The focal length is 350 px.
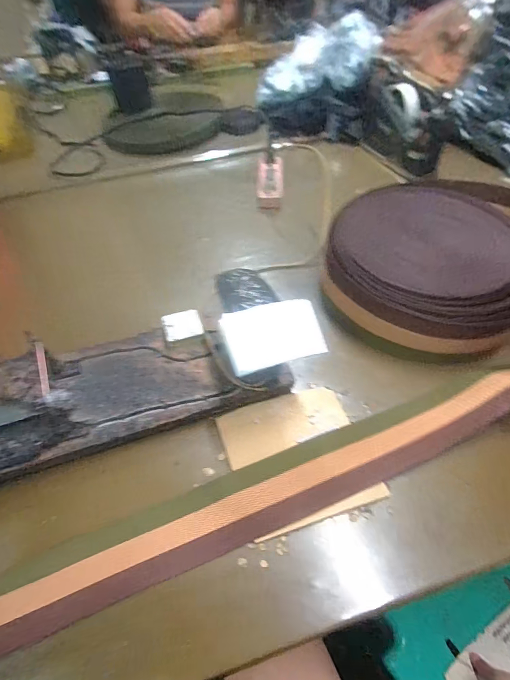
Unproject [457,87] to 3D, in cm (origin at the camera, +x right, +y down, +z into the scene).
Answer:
(44.6, -53.3, 90.6)

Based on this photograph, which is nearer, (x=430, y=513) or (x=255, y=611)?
(x=255, y=611)

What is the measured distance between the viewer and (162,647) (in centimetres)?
28.2

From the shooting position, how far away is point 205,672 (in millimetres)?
274

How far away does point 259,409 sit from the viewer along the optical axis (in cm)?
43.2

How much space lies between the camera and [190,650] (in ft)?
0.92

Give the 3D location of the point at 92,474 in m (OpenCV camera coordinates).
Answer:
(-0.189, 0.160, 0.384)

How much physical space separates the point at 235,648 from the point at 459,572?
24.1 centimetres

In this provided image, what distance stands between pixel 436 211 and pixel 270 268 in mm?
273

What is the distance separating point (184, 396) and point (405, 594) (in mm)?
328

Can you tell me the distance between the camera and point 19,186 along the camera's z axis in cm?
77.8

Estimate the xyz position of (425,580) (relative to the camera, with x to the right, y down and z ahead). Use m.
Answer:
(0.178, 0.252, 0.325)

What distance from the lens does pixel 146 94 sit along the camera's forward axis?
1.03m

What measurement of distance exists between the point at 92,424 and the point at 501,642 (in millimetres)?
726

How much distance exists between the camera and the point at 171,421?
0.42m

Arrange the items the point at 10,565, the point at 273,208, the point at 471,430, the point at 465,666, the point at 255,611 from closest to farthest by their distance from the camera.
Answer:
the point at 255,611
the point at 10,565
the point at 471,430
the point at 465,666
the point at 273,208

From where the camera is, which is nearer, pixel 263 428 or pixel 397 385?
pixel 263 428

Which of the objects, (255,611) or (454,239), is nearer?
(255,611)

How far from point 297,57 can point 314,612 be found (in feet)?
3.73

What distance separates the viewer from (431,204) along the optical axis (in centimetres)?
62.5

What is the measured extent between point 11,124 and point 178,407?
0.98 m

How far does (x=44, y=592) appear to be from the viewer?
30.9cm

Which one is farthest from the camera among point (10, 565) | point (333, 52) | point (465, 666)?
point (333, 52)
